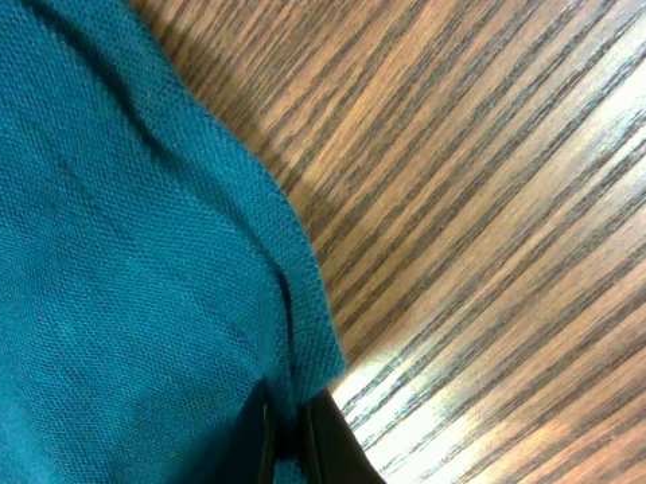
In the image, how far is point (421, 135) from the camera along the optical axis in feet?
0.26

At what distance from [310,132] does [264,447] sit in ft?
0.18

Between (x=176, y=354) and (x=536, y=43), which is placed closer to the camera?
(x=536, y=43)

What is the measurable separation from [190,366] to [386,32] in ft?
0.26

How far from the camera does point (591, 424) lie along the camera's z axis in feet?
0.32

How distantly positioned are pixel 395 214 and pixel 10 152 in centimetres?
7.8

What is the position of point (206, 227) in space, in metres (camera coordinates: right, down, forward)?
(-0.023, -0.003, 0.085)

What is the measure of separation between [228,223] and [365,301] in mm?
32

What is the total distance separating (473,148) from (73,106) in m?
0.07

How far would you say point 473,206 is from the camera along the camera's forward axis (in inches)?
3.28

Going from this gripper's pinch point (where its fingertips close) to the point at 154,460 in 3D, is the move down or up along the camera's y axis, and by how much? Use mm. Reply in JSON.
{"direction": "down", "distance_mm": 21}

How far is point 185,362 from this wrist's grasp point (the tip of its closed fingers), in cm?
2.6

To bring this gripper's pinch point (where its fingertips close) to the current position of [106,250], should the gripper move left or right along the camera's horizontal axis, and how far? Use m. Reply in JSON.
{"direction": "left", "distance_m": 0.040}

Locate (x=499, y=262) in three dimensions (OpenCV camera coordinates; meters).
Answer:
(0.034, 0.004, 0.086)

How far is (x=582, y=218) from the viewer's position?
0.270ft

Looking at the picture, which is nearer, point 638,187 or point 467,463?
point 638,187

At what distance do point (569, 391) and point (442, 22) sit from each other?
78 millimetres

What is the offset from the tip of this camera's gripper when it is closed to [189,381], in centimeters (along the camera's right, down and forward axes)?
(-2.4, -0.3, 0.2)

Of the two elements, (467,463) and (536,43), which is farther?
(467,463)

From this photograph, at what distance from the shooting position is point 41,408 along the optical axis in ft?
0.34

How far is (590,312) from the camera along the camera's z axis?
0.09 meters

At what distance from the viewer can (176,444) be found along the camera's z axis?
10.4 centimetres

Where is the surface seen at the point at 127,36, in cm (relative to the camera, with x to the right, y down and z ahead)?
(-3.5, -3.7, 7.6)

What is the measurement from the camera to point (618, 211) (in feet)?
0.27

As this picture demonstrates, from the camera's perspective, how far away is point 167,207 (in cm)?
8.5
